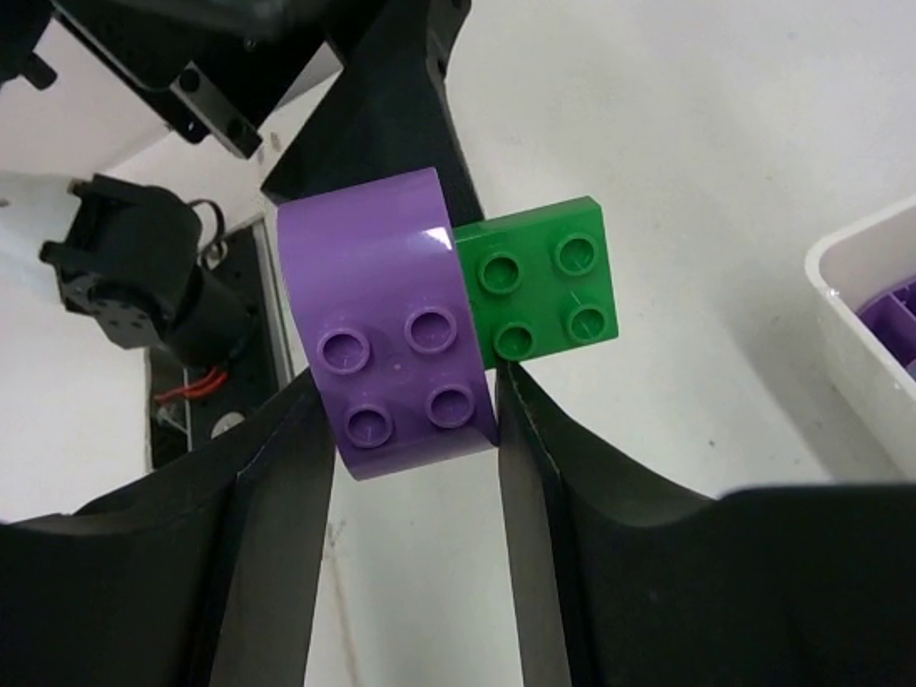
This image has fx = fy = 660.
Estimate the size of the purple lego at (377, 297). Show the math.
True size ≈ 5.9 cm
Edge pixels: (351, 189), (419, 465)
Size in the image = √((419 − 351)² + (465 − 189)²) = 284 px
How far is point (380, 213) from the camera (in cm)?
12.4
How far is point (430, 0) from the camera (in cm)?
20.2
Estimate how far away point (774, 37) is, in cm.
43.1
